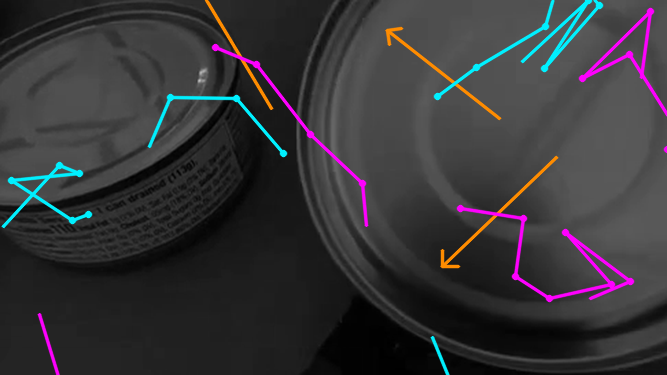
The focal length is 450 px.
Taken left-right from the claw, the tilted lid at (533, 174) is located 2.9 centimetres to the right.
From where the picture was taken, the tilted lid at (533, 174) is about 9.2 centimetres away.
